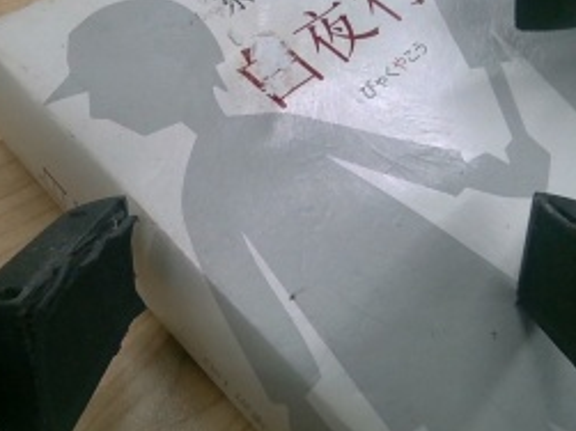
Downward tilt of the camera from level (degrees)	50
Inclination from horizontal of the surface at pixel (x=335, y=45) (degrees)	15
